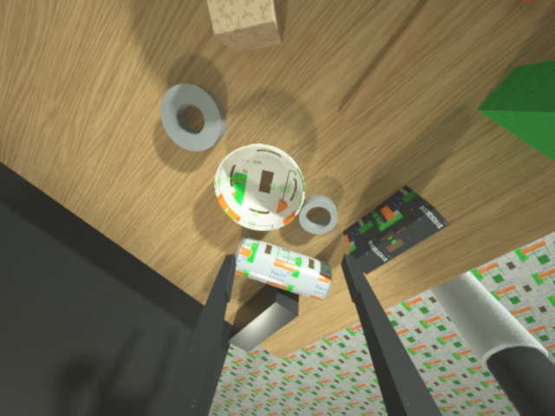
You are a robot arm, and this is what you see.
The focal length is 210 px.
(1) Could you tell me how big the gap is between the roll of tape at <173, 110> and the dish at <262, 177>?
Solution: ~2.2 cm
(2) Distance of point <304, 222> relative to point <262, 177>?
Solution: ~8.0 cm
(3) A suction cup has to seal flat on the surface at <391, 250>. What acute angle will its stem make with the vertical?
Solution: ~0 deg
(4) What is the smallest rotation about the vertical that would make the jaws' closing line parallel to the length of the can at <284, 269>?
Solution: ~18 deg
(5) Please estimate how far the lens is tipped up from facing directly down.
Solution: ~27 deg
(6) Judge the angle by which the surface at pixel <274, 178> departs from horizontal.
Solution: ~0 deg
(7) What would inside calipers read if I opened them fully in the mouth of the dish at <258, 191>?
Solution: ~10.1 cm
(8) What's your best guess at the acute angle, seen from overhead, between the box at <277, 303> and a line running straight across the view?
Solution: ~52 deg
